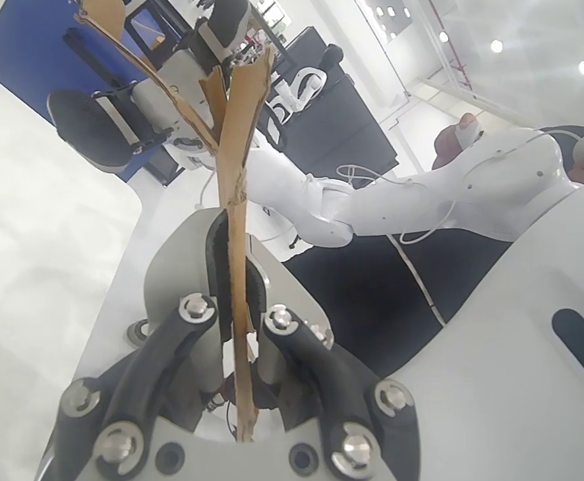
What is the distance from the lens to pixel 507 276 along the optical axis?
1.056 ft

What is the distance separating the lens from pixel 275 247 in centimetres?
312.9

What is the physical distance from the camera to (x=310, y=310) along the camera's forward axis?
0.100 m

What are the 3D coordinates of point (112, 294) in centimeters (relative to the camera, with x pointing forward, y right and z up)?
(120.6, -74.2, -22.6)

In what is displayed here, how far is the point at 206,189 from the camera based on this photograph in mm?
2560

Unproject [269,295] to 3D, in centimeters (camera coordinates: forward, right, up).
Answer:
(10.2, -0.7, -1.8)

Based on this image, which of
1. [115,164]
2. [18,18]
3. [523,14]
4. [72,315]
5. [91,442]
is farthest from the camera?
[523,14]

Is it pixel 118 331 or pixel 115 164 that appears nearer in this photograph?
pixel 115 164

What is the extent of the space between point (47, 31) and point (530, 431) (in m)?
0.894

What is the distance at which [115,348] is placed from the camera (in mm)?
1087

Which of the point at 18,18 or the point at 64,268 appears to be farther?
the point at 18,18

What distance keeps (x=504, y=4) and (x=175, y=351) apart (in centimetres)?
744.5

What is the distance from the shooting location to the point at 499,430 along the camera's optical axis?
0.269m

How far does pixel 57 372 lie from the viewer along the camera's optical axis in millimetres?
303

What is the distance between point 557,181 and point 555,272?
157mm

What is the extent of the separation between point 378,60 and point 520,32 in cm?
246.1

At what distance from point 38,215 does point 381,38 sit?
25.798 ft

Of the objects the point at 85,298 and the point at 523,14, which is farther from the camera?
the point at 523,14

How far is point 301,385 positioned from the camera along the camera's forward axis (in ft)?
0.269

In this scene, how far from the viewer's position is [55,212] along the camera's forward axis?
0.414 meters

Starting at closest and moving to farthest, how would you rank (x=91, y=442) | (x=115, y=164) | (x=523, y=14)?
(x=91, y=442), (x=115, y=164), (x=523, y=14)

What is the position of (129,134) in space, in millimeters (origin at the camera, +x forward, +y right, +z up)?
(205, -113, 75)

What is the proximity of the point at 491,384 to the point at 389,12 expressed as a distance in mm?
8034
